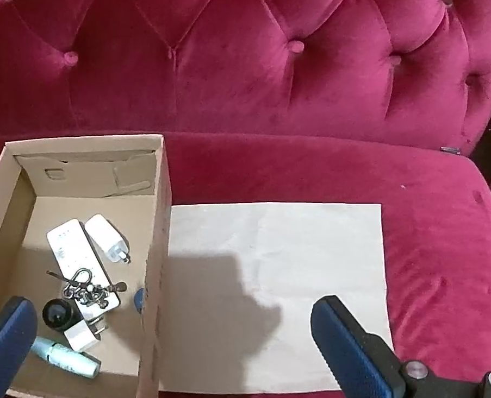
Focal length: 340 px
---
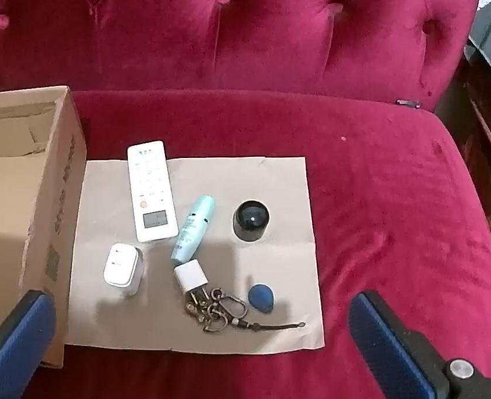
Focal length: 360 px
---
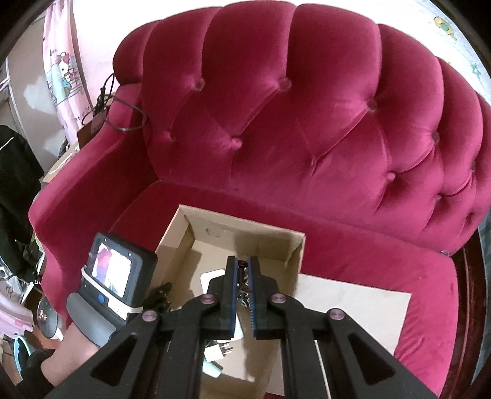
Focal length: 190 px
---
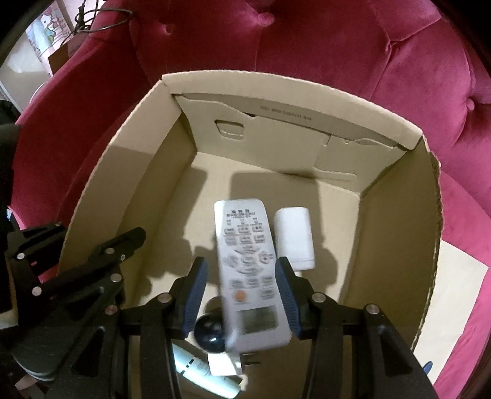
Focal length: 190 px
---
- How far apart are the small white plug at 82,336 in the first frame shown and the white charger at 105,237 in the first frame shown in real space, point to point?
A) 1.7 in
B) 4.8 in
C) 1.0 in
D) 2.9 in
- B)
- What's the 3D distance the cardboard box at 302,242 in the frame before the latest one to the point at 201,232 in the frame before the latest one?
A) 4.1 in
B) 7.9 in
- B)
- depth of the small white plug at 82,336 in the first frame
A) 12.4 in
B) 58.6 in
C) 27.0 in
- A)
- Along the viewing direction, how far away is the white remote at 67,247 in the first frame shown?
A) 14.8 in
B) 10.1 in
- A)
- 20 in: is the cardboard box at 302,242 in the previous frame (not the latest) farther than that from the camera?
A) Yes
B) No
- B)
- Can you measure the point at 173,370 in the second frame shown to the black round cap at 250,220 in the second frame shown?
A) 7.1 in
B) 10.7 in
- A)
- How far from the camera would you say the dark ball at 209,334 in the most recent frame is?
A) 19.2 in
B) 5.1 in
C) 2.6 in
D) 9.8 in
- B)
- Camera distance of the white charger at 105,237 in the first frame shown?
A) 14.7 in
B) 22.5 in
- A)
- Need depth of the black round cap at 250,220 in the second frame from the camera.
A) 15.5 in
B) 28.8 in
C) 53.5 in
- A)
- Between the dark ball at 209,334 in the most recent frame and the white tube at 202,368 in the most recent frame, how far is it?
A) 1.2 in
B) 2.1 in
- B)
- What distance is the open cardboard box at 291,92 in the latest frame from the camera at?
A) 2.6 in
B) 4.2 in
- B)
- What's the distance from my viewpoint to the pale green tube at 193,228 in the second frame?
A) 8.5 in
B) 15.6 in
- B)
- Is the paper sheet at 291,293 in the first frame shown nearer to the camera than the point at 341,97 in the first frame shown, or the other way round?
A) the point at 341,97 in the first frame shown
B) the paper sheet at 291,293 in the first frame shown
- B)
